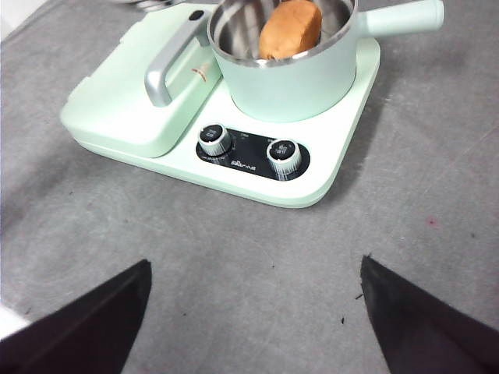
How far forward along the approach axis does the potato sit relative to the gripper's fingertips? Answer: The potato lies ahead of the gripper tips, along the gripper axis, by 285 mm.
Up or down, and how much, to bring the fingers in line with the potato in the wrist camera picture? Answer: On the wrist cam picture, the potato is away from where the fingers aim, vertically, by 92 mm up.
